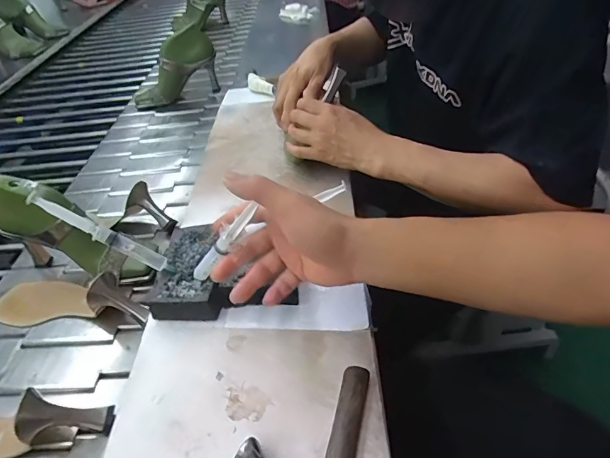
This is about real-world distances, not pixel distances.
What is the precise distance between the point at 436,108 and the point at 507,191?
23.3 centimetres

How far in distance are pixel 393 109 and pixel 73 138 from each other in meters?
0.769

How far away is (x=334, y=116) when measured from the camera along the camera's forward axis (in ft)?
1.896

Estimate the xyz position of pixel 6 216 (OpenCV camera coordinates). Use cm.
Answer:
(-40.6, -1.7, 55.9)

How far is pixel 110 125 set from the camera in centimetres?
102.2

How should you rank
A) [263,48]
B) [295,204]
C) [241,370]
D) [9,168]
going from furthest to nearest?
[263,48], [9,168], [241,370], [295,204]

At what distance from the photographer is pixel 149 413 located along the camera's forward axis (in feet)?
1.292

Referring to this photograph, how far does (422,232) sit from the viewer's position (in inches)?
13.95

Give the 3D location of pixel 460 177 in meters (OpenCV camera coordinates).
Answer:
(0.199, -0.066, 0.526)

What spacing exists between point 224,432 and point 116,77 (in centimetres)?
123.3

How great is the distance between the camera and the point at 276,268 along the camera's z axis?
421 millimetres

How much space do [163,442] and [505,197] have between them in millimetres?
467

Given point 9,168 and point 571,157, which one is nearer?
point 571,157

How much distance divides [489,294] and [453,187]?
0.212m

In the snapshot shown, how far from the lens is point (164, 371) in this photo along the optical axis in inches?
16.66

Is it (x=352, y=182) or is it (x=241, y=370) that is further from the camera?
(x=352, y=182)

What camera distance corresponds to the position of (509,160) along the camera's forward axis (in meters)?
0.506

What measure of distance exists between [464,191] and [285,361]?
1.028 feet

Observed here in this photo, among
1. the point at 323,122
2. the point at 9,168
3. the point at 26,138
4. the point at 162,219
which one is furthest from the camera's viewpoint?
the point at 26,138

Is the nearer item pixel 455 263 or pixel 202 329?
pixel 455 263

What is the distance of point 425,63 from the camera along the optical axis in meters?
0.674

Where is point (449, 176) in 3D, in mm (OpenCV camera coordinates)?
(187, -68, 531)

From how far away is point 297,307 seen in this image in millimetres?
464
